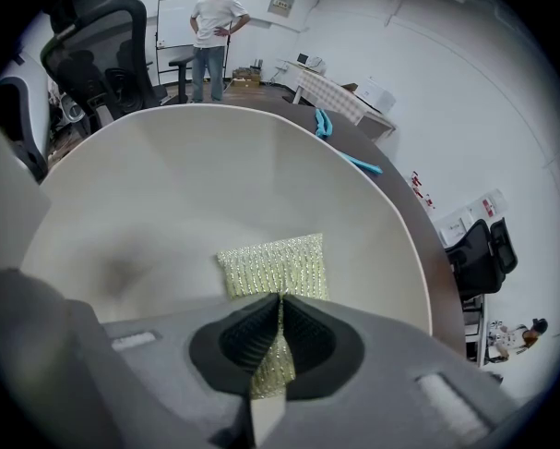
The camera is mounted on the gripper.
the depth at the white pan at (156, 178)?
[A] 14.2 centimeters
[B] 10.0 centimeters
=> [B] 10.0 centimeters
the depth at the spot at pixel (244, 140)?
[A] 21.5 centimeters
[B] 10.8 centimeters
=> [B] 10.8 centimeters
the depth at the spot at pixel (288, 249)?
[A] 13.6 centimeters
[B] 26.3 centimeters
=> [A] 13.6 centimeters
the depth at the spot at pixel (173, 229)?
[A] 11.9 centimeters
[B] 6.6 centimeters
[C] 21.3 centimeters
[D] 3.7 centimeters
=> [A] 11.9 centimeters
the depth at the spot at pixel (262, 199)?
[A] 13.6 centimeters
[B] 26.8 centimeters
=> [A] 13.6 centimeters
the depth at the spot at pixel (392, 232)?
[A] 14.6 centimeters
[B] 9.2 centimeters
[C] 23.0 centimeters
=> [B] 9.2 centimeters
